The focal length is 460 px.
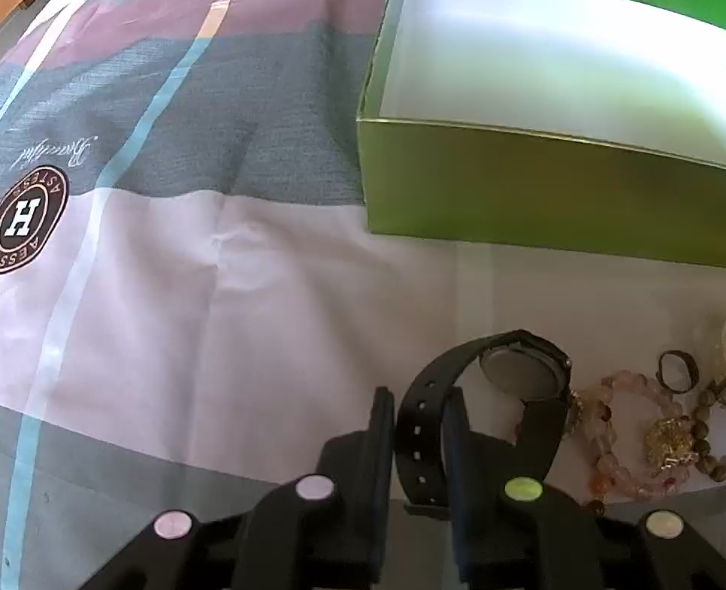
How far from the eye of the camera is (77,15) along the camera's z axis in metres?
0.35

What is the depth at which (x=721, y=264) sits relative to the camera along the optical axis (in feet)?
0.61

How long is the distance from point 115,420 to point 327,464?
138 mm

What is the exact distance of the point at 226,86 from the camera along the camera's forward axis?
0.27m

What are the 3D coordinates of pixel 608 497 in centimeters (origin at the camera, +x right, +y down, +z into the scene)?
(9.4, 8.1, 15.1)

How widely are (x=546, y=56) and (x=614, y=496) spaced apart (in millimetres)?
267

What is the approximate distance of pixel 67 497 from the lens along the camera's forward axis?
0.541ft

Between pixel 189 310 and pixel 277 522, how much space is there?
14.7 centimetres

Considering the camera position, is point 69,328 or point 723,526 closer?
point 723,526

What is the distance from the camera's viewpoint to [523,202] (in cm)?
17.3

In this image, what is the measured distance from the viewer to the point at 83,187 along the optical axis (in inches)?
9.50

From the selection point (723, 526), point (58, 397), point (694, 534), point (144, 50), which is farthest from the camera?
point (144, 50)

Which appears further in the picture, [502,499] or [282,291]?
[282,291]

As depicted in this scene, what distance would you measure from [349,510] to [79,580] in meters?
0.17

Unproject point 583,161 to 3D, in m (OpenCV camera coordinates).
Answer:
(0.077, -0.047, 0.145)

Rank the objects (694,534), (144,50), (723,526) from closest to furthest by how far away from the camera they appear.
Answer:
(694,534) < (723,526) < (144,50)

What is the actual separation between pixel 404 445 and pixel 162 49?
338 millimetres

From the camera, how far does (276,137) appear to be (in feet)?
0.79

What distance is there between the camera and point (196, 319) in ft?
0.65

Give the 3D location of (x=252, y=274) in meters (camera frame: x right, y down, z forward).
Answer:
(-0.050, -0.009, 0.204)

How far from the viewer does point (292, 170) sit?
0.756 feet

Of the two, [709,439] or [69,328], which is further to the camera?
[69,328]

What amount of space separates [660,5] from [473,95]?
17.3 cm
